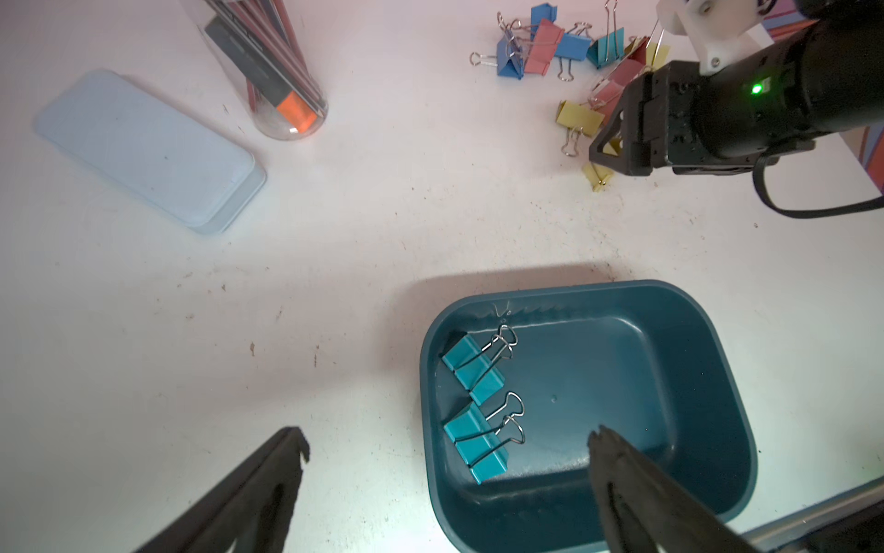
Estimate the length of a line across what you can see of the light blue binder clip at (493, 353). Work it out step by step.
True span ≈ 6.9 cm
Edges: (459, 381), (516, 335)
Span in the image = sqrt((516 - 459)^2 + (381 - 335)^2) = 73 px
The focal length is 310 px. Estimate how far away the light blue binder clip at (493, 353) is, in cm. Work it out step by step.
Distance from the camera = focal length * true span / span in the image = 310 * 6.9 / 73 = 29.3 cm
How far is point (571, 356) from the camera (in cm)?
29.7
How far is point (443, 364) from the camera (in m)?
0.283
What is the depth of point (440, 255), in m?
0.322
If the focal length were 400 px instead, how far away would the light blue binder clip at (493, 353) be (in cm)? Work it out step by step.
Distance from the camera = focal length * true span / span in the image = 400 * 6.9 / 73 = 37.8 cm
